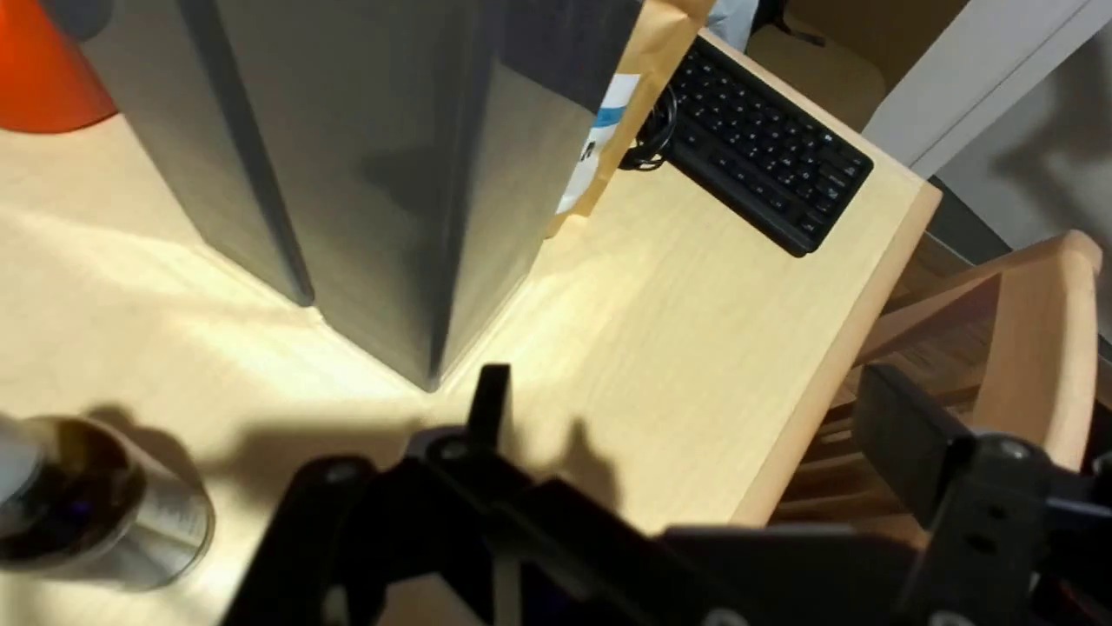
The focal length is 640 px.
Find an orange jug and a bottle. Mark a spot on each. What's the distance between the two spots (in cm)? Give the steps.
Orange jug: at (56, 101), depth ≈ 41.4 cm
Bottle: at (106, 520), depth ≈ 23.5 cm
Gap in the image plane ≈ 26.7 cm
Depth gap = 41.4 - 23.5 = 17.9 cm
Total distance = √(gap in the image plane² + depth gap²) = √(26.7² + 17.9²) = 32.1 cm
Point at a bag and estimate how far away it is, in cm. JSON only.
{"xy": [612, 136], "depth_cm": 41.0}
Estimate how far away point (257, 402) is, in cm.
38.5
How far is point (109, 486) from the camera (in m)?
0.237
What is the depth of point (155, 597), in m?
0.330
